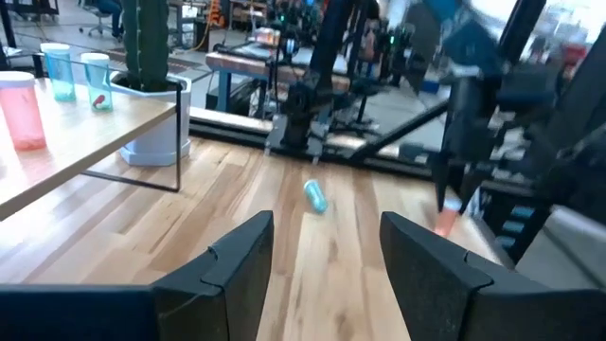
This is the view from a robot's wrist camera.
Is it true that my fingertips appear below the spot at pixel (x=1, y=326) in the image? No.
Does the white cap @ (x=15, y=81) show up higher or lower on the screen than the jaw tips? The white cap @ (x=15, y=81) is higher in the image.
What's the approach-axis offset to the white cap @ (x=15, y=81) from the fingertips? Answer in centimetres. 15.8 centimetres from the fingertips.
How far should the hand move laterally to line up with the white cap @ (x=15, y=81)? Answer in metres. 0.244 metres to the left or so.
